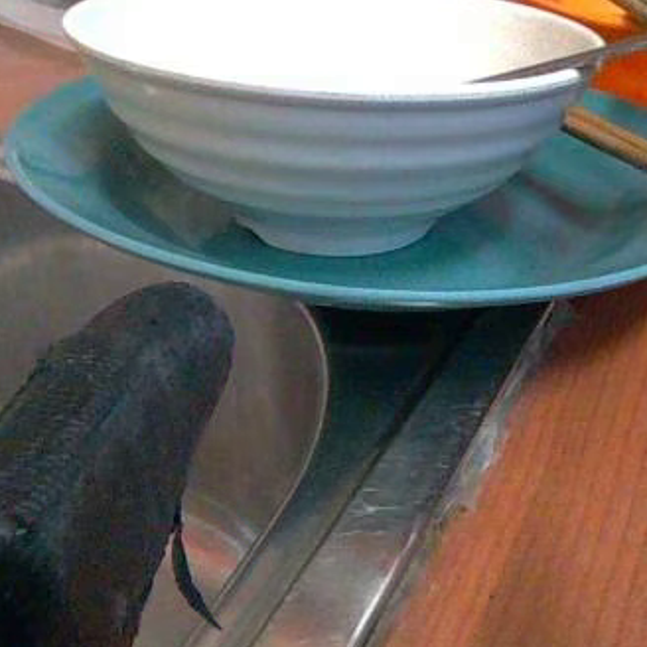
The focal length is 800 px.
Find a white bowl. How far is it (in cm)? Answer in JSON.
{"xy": [312, 101], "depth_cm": 17.2}
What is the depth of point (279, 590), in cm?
15.0
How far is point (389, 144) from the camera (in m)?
0.19
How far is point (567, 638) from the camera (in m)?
0.15
